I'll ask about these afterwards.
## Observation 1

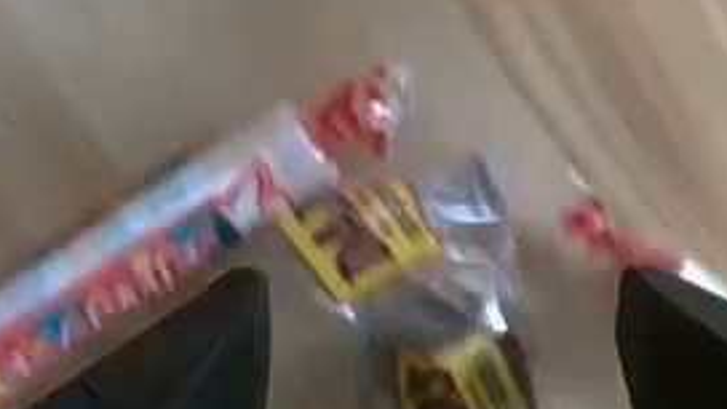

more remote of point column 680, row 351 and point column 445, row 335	point column 445, row 335
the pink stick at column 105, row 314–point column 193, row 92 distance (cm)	3.0
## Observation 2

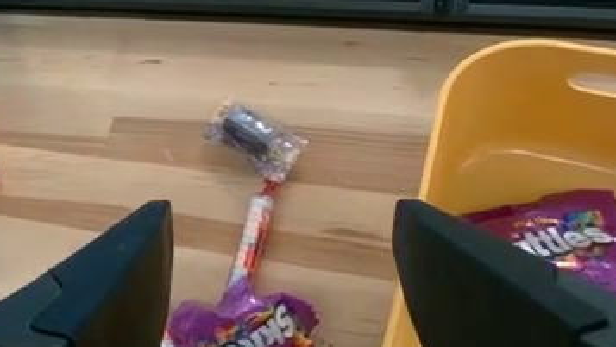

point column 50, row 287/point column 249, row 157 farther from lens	point column 249, row 157
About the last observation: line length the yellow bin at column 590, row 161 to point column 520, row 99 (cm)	5.7
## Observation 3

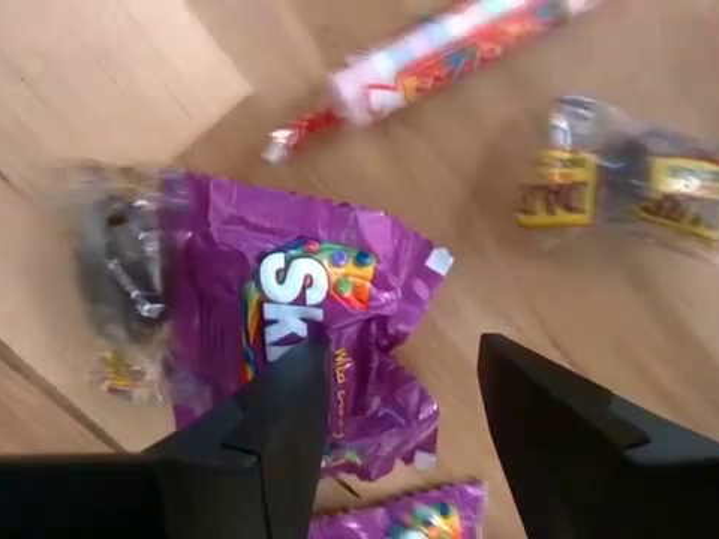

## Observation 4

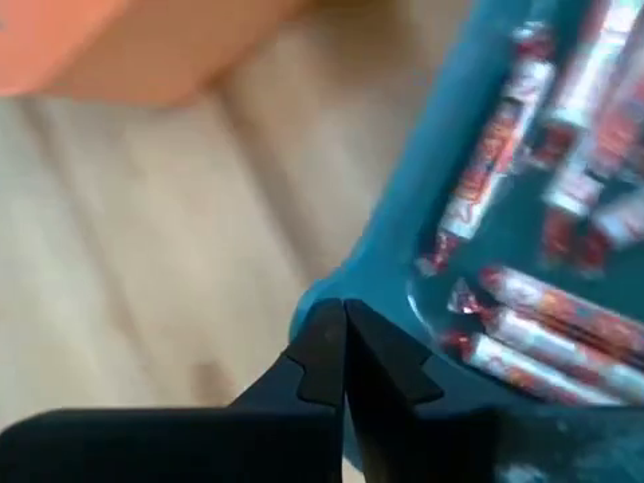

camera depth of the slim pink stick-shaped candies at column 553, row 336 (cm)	14.9
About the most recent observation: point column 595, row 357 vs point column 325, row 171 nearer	point column 595, row 357
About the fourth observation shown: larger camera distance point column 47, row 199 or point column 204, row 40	point column 47, row 199
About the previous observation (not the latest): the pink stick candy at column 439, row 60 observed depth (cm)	9.6
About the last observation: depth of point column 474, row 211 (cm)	15.5
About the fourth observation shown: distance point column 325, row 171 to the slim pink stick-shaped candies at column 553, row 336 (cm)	10.2
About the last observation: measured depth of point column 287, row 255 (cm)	18.4
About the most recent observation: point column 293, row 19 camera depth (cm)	17.7
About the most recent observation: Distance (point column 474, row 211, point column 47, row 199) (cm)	20.6
